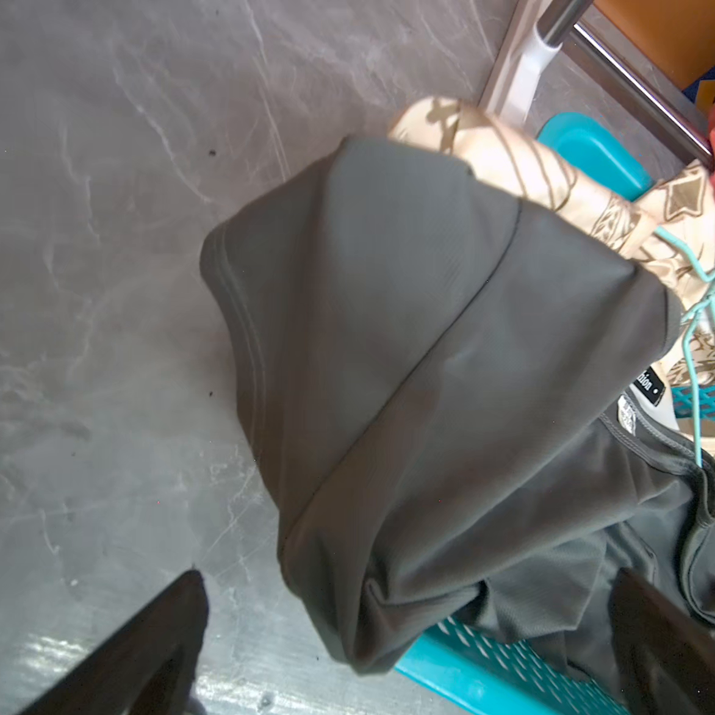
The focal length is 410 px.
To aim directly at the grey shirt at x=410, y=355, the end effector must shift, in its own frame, up.
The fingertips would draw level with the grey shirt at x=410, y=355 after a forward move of 5.6 cm.
